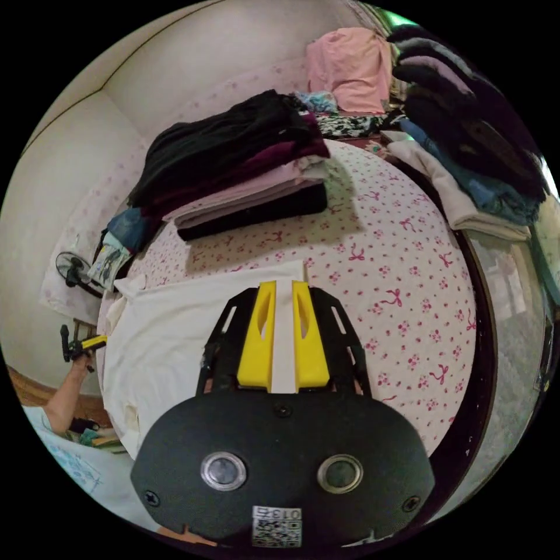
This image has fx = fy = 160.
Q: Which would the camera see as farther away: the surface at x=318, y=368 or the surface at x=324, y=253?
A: surface at x=324, y=253
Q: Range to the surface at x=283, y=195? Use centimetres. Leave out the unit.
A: 24.2
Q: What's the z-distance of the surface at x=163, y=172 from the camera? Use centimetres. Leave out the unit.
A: 17.1
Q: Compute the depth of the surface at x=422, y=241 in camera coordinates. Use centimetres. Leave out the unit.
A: 19.2
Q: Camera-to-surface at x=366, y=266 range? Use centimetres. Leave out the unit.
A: 20.9
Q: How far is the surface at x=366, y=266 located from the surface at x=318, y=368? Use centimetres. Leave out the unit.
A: 18.8
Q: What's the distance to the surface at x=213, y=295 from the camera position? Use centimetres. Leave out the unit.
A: 27.1
